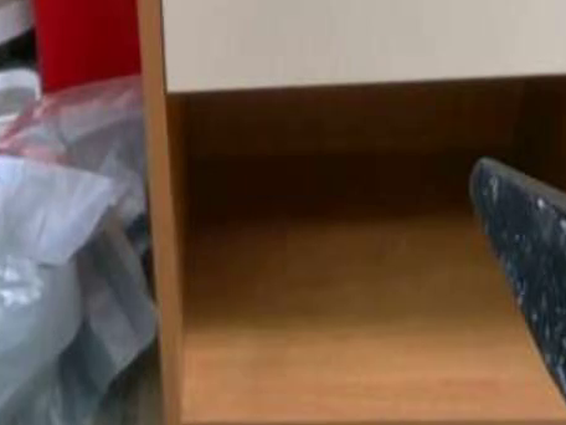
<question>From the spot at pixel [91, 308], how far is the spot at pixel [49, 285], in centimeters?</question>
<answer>Going straight from the spot at pixel [91, 308] to the spot at pixel [49, 285] covers 8.0 cm.</answer>
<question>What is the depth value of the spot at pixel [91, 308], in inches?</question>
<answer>The spot at pixel [91, 308] sits 20.0 in from the camera.</answer>
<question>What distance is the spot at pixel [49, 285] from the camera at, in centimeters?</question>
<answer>The spot at pixel [49, 285] lies at roughly 43.0 cm from the camera.</answer>
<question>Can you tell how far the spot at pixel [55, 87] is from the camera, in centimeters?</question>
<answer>The spot at pixel [55, 87] sits 79.9 cm from the camera.</answer>
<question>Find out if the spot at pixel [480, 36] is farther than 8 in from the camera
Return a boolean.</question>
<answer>True</answer>
